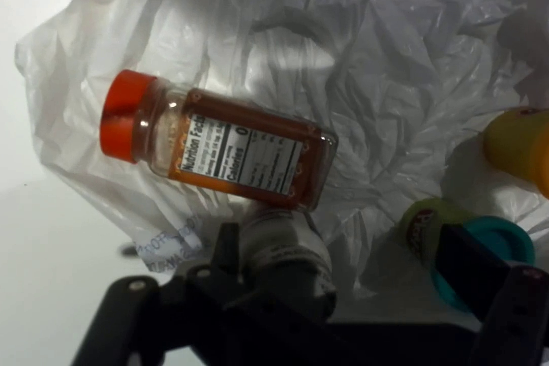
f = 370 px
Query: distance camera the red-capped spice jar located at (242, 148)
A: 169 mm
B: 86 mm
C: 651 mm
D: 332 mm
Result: A
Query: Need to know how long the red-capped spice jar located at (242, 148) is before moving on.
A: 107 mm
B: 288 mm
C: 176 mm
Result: A
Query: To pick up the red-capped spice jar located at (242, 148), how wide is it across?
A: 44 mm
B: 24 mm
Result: A
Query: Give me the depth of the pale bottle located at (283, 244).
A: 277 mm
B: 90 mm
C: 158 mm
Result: C
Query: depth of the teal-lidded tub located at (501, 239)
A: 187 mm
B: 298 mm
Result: A
